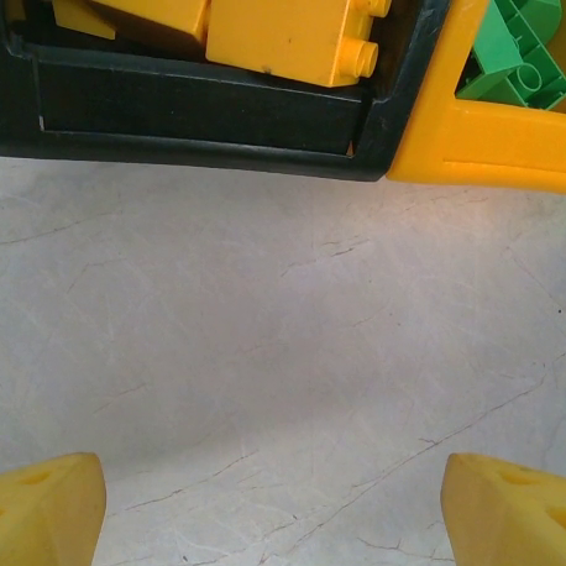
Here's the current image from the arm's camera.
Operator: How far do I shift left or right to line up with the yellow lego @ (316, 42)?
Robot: Right by 0.012 m.
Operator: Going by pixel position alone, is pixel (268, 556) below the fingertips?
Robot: Yes.
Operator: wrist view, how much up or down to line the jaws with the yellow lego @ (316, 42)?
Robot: Up by 0.077 m.
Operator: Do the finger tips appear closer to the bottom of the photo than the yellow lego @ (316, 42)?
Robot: Yes.
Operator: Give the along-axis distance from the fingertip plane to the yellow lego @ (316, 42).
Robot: Roughly 0.074 m.
